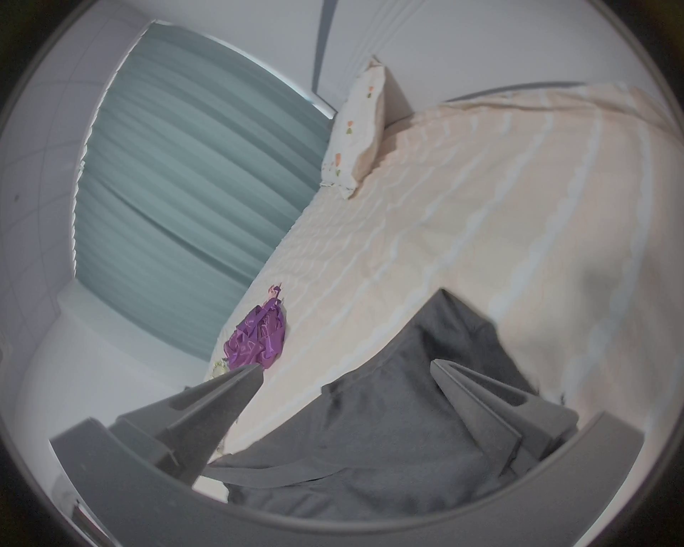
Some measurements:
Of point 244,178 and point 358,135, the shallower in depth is point 358,135.
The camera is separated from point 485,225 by 15.7 centimeters.
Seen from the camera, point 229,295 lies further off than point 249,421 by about 144.1 centimeters.
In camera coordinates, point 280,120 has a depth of 110.0 centimeters.
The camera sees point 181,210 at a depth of 123.9 centimeters.
